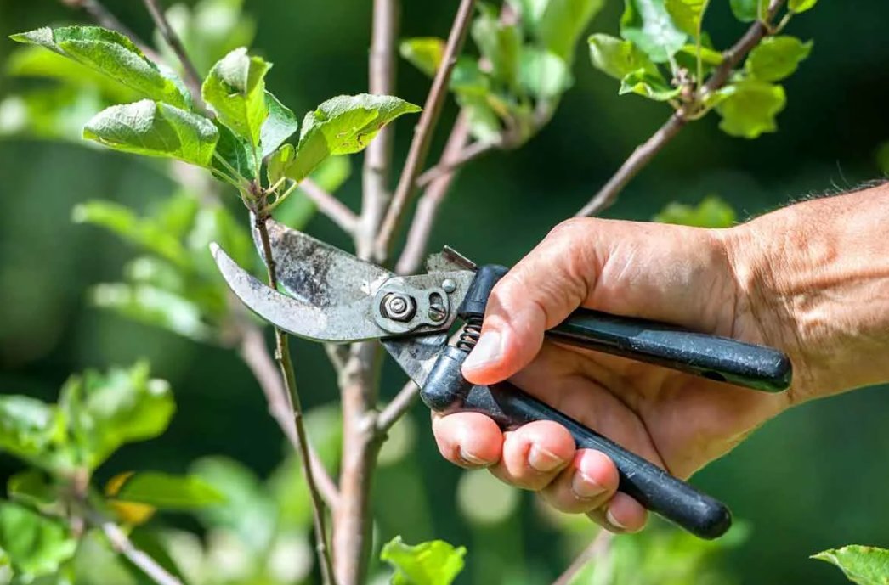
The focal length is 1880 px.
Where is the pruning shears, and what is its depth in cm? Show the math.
Position in the image: (464, 295)
Endpoints: (211, 246), (784, 388)
Apparent size = √((784 − 211)² + (388 − 246)²) = 590 px
Real size ≈ 20.8 cm
Distance from the camera = focal length × real size ÷ apparent size = 1880 × 20.8 ÷ 590 = 66.3 cm
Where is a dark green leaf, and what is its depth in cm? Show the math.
Position in the image: (110, 59)
Endpoints: (14, 36), (188, 98)
Apparent size = √((188 − 14)² + (98 − 36)²) = 185 px
Real size ≈ 5.6 cm
Distance from the camera = focal length × real size ÷ apparent size = 1880 × 5.6 ÷ 185 = 56.9 cm
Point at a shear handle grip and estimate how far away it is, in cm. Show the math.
Position in the image: (626, 463)
Endpoints: (475, 388), (728, 526)
Apparent size = √((728 − 475)² + (526 − 388)²) = 288 px
Real size ≈ 9.8 cm
Distance from the camera = focal length × real size ÷ apparent size = 1880 × 9.8 ÷ 288 = 64.0 cm
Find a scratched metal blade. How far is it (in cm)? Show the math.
Position in the image: (298, 307)
Endpoints: (213, 257), (387, 334)
Apparent size = √((387 − 213)² + (334 − 257)²) = 190 px
Real size ≈ 6.5 cm
Distance from the camera = focal length × real size ÷ apparent size = 1880 × 6.5 ÷ 190 = 64.3 cm
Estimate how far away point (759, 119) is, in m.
0.73
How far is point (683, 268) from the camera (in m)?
0.69
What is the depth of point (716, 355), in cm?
64.4
